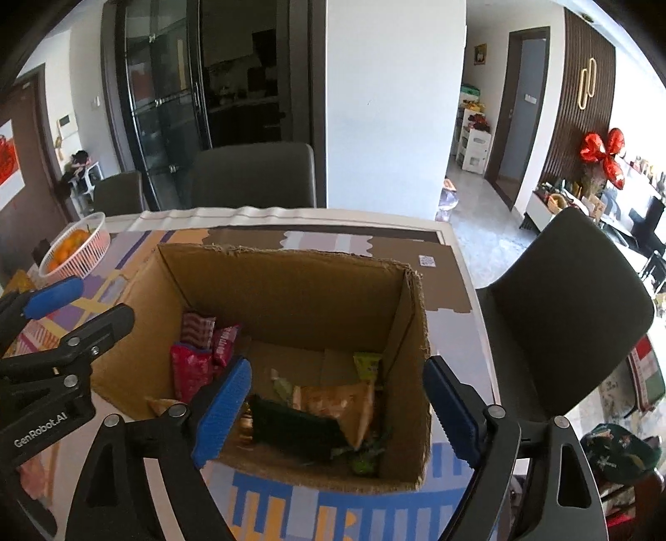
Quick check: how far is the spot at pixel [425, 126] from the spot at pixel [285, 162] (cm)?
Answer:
76.7 cm
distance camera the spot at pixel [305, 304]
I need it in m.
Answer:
0.221 m
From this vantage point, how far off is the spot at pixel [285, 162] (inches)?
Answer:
22.5 in
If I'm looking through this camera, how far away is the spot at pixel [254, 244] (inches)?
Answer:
17.3 in
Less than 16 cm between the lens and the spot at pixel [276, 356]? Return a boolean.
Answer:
false
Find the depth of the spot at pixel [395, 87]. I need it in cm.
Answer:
83.4 cm
